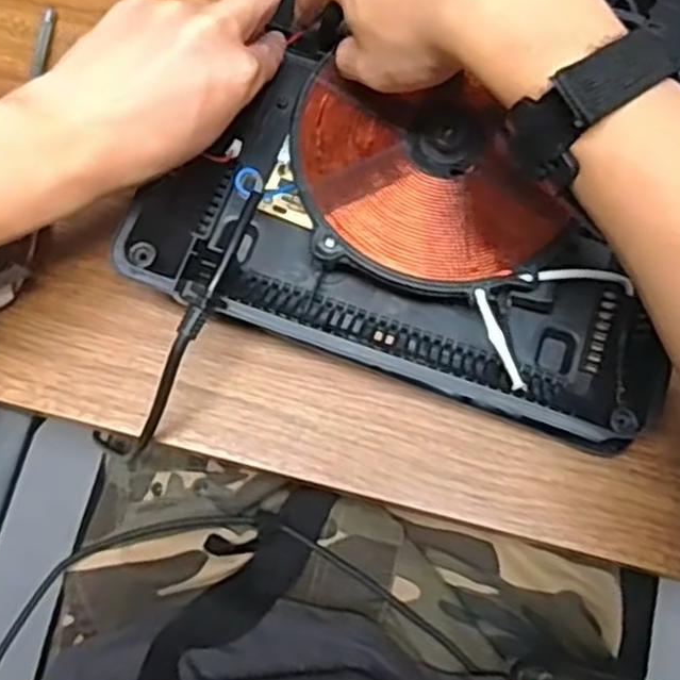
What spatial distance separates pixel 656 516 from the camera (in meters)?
0.43

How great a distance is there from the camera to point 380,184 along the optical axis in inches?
16.56

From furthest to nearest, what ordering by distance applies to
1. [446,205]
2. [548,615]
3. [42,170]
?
[548,615] → [446,205] → [42,170]

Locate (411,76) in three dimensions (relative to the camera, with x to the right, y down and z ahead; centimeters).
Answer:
(3.1, -11.5, 35.2)

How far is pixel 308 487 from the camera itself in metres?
0.58

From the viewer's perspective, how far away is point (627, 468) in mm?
440

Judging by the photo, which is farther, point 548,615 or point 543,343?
point 548,615

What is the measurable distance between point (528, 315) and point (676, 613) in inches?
15.29

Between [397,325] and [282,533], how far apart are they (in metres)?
0.19

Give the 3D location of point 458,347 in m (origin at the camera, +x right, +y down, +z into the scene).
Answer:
(0.062, 0.003, 0.437)

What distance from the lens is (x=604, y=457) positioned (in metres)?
0.44

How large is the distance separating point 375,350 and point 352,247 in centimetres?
6.3

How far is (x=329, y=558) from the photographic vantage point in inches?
21.71

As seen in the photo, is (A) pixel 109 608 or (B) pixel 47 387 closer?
(B) pixel 47 387

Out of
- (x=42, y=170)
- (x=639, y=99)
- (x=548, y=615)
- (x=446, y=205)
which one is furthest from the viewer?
(x=548, y=615)

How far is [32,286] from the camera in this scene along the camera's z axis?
17.90 inches

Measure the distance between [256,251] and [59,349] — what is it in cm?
11.7

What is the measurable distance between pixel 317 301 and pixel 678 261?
8.36 inches

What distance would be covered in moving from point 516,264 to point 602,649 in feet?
0.96

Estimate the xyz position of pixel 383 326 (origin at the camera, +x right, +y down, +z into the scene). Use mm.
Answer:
(24, -9, 443)

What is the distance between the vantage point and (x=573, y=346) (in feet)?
1.45

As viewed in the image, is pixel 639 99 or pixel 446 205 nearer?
pixel 639 99

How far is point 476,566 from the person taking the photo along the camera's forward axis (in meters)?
0.57
